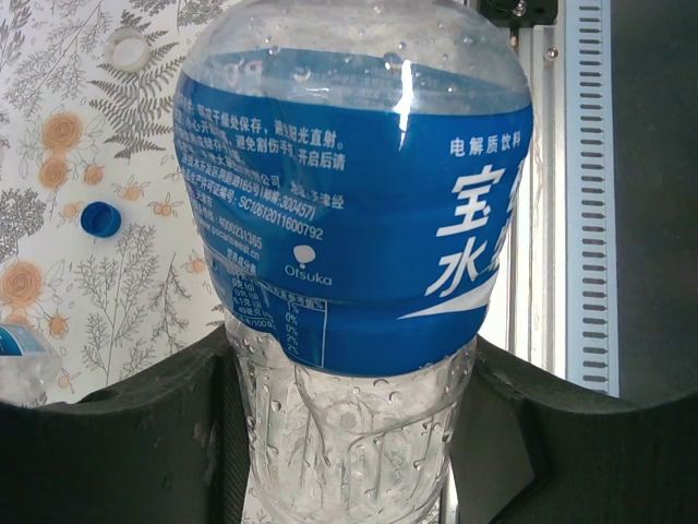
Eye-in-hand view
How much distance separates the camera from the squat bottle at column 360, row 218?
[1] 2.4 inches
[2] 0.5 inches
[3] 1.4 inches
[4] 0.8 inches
[1] 2.4 inches
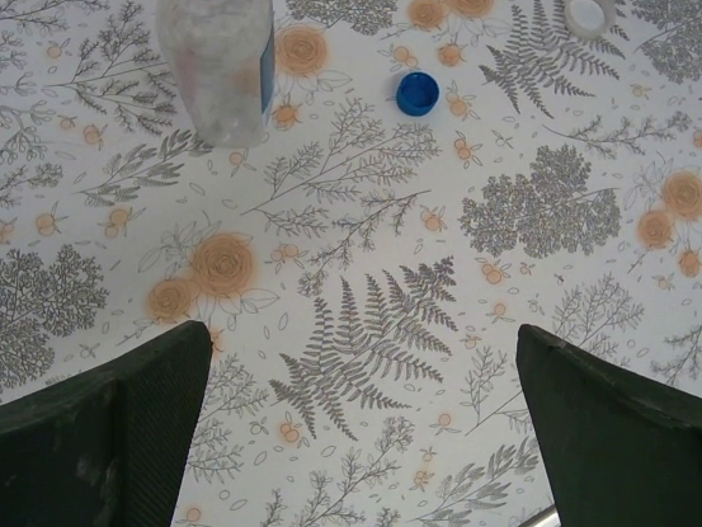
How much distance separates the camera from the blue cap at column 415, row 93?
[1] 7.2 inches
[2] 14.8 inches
[2] 14.8 inches
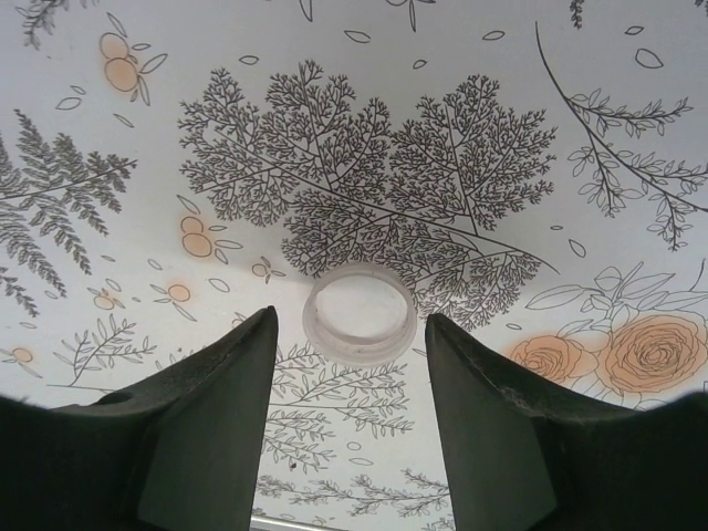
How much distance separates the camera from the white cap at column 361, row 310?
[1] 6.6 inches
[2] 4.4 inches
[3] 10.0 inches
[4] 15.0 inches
[1] 6.6 inches
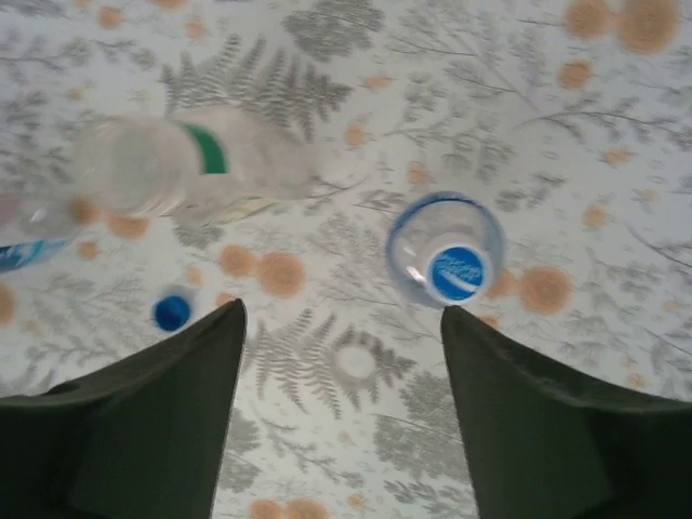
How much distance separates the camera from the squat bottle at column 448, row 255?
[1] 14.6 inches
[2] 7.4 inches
[2] 7.4 inches
